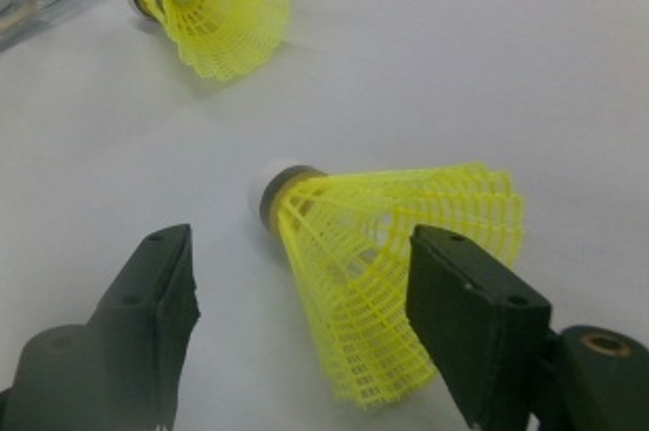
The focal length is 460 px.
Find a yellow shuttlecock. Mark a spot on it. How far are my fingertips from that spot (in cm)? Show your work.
Where the fingertips would meet: at (297, 256), depth ≈ 11.2 cm
Yellow shuttlecock: at (344, 218), depth ≈ 12.8 cm
Ahead = object depth − fingertip depth = 12.8 − 11.2 = 1.6 cm
Right of the fingertips ≈ 1.5 cm
Down from the fingertips ≈ -1.0 cm
Total distance = √(ahead² + right² + down²) = √(1.6² + 1.5² + (-1.0)²) = 2.4 cm
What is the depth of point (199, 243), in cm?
17.1
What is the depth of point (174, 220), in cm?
18.0
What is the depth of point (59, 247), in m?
0.185
